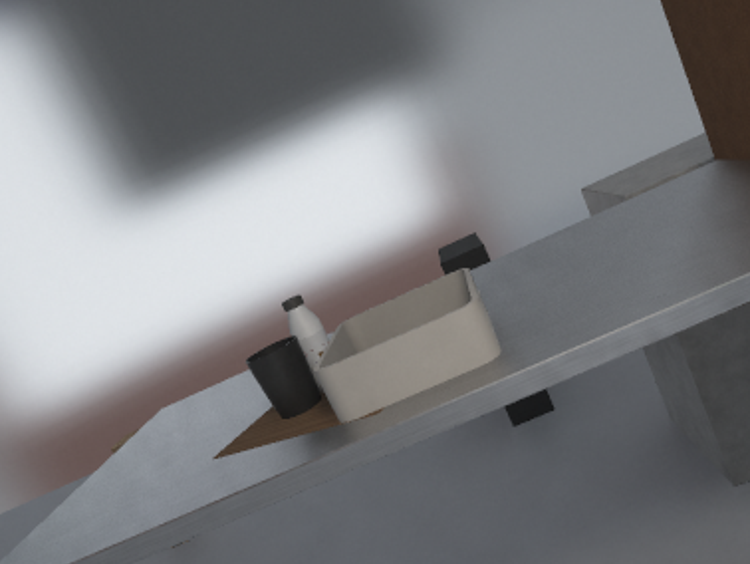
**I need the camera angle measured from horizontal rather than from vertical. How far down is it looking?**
7 degrees.

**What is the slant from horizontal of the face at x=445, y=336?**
90 degrees.

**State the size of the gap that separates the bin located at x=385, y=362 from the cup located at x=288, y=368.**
40 mm.

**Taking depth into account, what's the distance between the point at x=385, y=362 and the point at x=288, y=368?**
191 mm.

